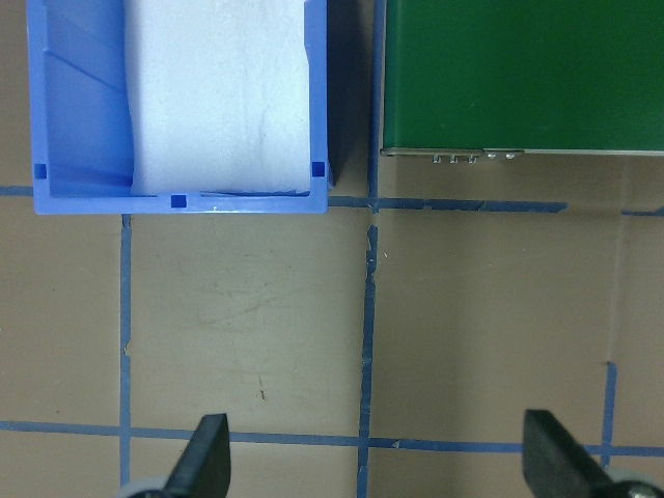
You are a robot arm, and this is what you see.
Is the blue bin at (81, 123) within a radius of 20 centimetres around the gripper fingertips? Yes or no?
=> No.
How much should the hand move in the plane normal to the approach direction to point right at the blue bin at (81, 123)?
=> Left: 20.6 centimetres, up: 13.0 centimetres.
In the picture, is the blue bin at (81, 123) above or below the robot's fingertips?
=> Above.
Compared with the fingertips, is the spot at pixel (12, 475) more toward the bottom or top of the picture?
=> Bottom.
